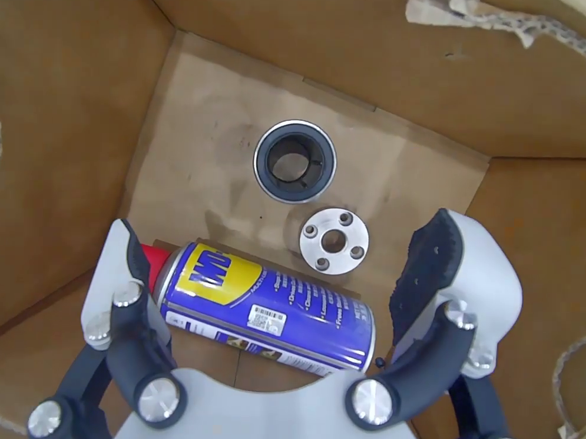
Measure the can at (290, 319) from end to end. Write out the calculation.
Physical span ≈ 16.4 cm
Edge pixels: (159, 274), (373, 348)
Span in the image = √((373 − 159)² + (348 − 274)²) = 226 px
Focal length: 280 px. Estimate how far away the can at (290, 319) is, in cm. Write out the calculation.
Depth = focal length × physical span ÷ span in the image = 280 × 16.4 ÷ 226 = 20.3 cm
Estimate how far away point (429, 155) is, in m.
0.234
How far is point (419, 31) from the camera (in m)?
0.112
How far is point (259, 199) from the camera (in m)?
0.245
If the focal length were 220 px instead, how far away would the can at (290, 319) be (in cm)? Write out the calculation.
Depth = focal length × physical span ÷ span in the image = 220 × 16.4 ÷ 226 = 16.0 cm
